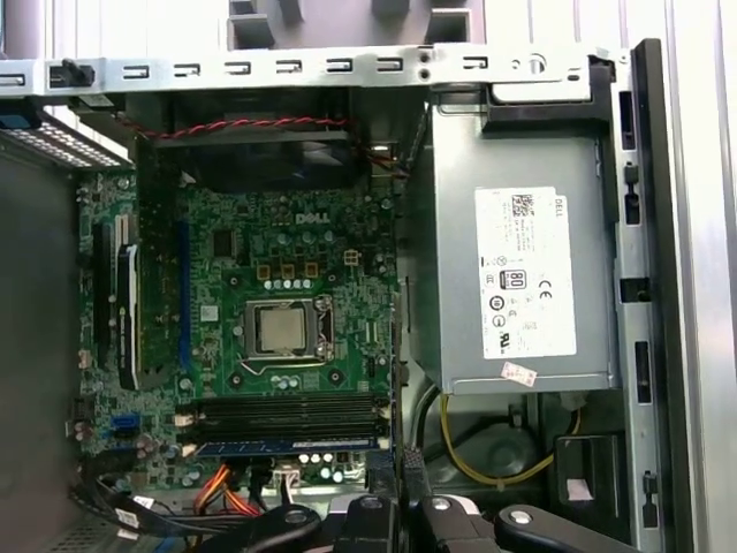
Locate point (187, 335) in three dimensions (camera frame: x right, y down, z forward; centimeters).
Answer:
(-13.3, 4.0, 33.8)

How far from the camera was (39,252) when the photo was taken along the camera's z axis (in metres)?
0.313

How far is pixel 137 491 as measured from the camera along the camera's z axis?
0.334 meters

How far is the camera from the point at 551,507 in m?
0.334

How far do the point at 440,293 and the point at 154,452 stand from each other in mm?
261

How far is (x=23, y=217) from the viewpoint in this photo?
0.987ft

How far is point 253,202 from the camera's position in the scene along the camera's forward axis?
13.77 inches

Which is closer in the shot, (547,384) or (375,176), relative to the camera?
(547,384)

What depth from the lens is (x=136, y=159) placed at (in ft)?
0.914

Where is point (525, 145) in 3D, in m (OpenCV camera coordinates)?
(0.074, -0.063, 0.211)

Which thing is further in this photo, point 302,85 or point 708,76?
point 708,76

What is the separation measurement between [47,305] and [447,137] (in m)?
0.295

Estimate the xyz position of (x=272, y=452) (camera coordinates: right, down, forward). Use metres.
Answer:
(-0.066, 0.120, 0.320)

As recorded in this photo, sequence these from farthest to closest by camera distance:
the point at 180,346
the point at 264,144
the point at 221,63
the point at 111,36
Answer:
the point at 111,36 → the point at 180,346 → the point at 264,144 → the point at 221,63

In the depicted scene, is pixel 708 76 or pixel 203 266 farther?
pixel 708 76

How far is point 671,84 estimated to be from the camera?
0.376 metres

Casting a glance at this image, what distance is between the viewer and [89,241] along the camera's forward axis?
0.347m

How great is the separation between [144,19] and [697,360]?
0.531m

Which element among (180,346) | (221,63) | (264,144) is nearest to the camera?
(221,63)

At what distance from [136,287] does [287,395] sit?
132 millimetres

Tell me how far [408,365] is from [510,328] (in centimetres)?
15.9

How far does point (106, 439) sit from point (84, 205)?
0.178 m

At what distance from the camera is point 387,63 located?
0.647ft
